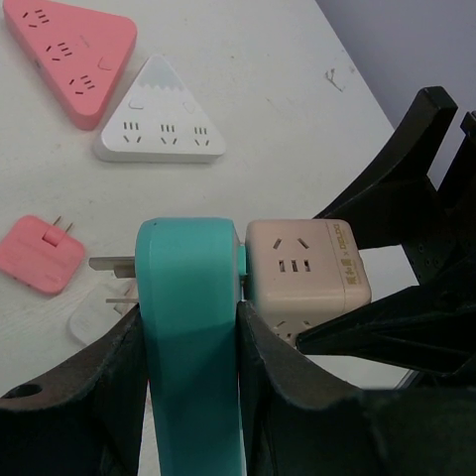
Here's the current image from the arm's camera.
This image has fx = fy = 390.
Is the teal triangular socket at column 190, row 397 down or up from the small pink adapter at column 40, row 254, going by the image? Answer in JSON. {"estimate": "down"}
Which lateral direction should the small pink adapter at column 40, row 254 be displaced in so that it is horizontally centred in the frame, the camera remaining stationary? Answer in JSON. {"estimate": "right"}
For the small pink adapter at column 40, row 254 to end up at the teal triangular socket at column 190, row 397, does it shift right or left? Answer in JSON. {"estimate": "right"}
